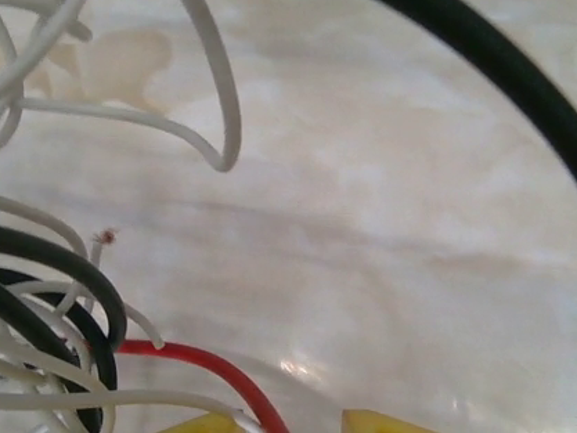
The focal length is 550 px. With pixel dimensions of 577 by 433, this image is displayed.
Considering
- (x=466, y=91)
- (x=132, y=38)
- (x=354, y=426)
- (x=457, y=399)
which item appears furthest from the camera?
(x=132, y=38)

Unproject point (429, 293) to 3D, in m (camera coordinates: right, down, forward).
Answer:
(0.032, 0.018, 0.125)

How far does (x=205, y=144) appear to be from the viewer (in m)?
0.145

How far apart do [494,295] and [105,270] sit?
0.311ft

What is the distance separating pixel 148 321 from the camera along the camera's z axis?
0.437 ft

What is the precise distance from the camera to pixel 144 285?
0.136 metres

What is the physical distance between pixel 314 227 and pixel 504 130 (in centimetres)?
5.2

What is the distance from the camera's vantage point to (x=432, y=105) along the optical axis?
138mm

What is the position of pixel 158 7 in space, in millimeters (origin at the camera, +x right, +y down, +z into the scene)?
(-38, -61, 160)

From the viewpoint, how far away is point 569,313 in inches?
4.66

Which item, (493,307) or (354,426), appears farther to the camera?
(493,307)

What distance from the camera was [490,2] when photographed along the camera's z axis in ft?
0.470

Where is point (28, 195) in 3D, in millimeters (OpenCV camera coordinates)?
(-71, -6, 149)

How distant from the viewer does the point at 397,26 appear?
5.74 inches

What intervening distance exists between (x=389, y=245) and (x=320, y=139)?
1.29 inches

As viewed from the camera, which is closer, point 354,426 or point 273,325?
point 354,426

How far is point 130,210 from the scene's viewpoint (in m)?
0.143

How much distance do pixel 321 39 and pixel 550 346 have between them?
3.76 inches

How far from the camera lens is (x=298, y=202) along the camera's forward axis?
136 millimetres

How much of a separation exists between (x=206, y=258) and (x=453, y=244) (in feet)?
0.196

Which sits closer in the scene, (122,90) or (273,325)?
(273,325)

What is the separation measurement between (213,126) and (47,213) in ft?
0.166

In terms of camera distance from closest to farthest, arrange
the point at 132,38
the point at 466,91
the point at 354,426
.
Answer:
the point at 354,426 → the point at 466,91 → the point at 132,38
